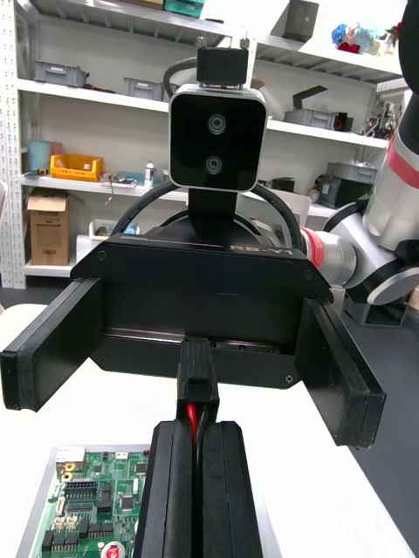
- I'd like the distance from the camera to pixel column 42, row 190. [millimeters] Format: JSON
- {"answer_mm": 2519}
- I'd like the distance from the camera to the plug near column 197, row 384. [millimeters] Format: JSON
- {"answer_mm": 113}
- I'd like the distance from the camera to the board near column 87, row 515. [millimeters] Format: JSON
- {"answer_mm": 295}
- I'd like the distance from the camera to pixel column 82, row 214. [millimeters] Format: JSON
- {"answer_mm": 2766}
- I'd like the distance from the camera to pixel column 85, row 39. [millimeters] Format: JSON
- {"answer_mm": 2386}
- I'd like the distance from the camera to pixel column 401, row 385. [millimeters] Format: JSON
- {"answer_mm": 2012}
